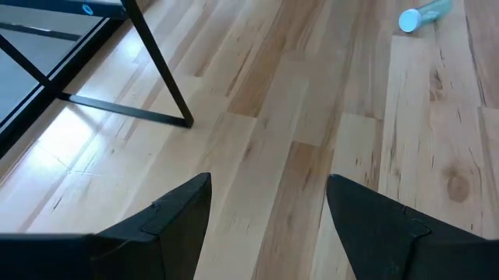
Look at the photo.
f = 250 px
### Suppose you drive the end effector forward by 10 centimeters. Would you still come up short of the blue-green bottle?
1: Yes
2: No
1: Yes

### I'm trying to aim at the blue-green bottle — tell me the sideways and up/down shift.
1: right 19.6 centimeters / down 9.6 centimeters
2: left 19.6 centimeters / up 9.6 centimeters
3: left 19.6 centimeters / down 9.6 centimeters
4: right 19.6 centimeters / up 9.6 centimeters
4: right 19.6 centimeters / up 9.6 centimeters

